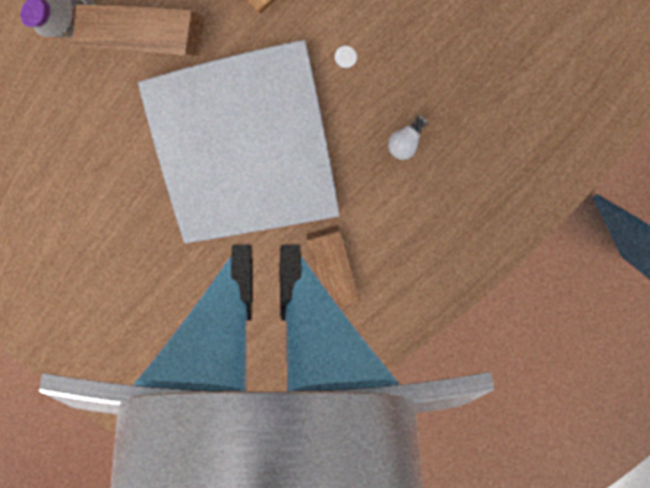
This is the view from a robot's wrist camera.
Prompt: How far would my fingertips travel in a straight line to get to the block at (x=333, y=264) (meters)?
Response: Roughly 0.348 m.

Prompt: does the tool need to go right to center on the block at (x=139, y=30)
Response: No

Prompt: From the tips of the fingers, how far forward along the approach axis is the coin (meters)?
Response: Still 0.305 m.

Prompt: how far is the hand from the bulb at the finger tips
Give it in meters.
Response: It's 0.319 m.

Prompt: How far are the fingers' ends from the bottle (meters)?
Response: The bottle is 0.356 m away.

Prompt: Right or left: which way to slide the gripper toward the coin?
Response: The answer is right.

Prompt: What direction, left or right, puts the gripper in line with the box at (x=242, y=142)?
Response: Pretty sure it's left.

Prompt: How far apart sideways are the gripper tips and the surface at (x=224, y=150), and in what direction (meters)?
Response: I'd say 0.046 m to the left.

